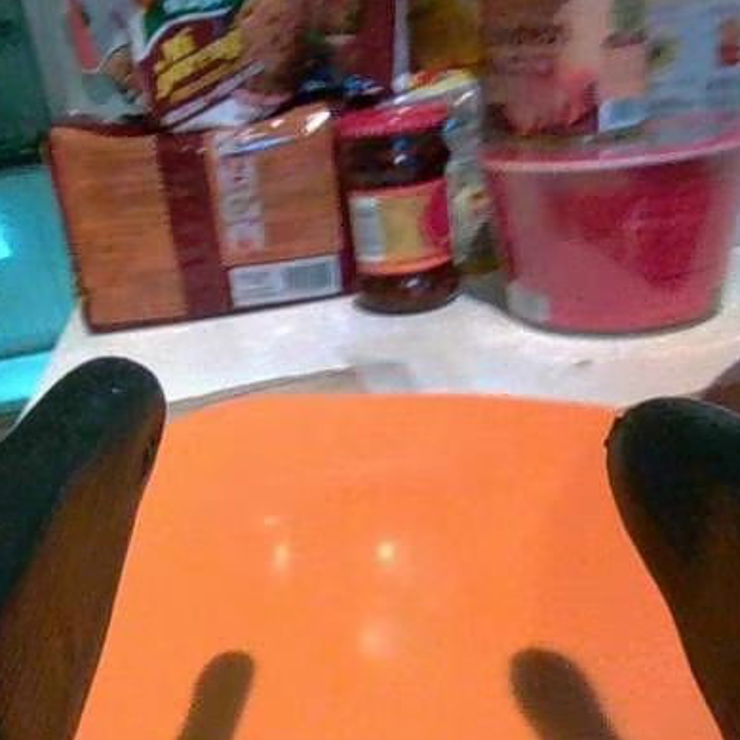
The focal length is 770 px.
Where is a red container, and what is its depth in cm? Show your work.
Position in the image: (619, 231)
Edge pixels: (504, 248), (737, 213)
Size in the image = √((737 − 504)² + (248 − 213)²) = 236 px
Actual size ≈ 10.3 cm
Distance from the camera = focal length × actual size ÷ size in the image = 770 × 10.3 ÷ 236 = 33.6 cm
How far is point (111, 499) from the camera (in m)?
0.083
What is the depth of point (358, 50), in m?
0.424
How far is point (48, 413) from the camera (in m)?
0.084
